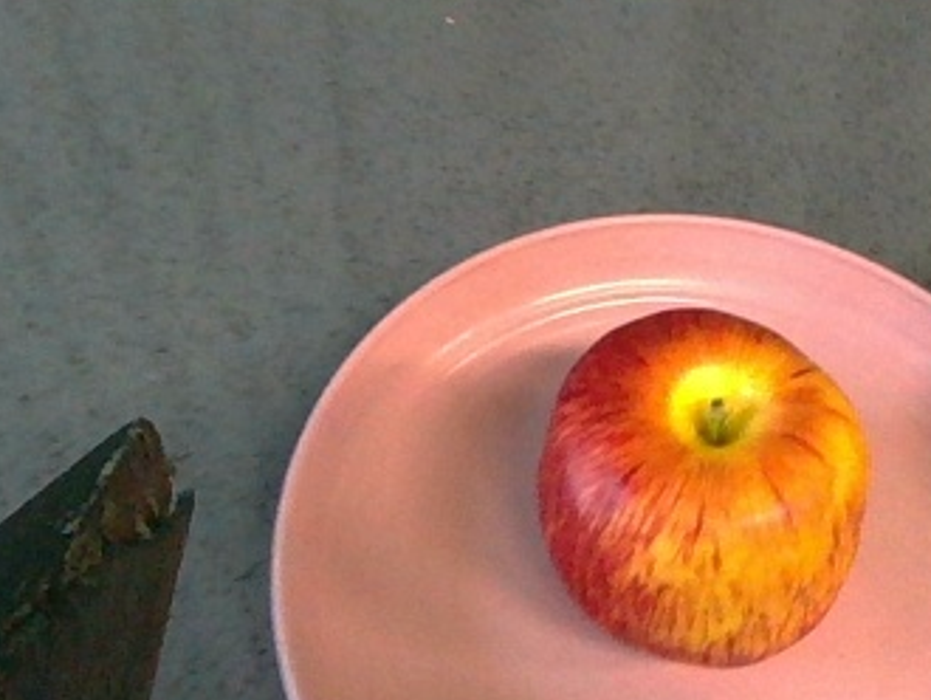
1. What's the minimum gripper opening that fits around the apple (inches)?
2.6 inches
2. Depth to the apple, please. Give it in inches.
8.7 inches
3. Distance of the apple at [706, 484] relative to the plate at [438, 692] (inches)?
3.2 inches
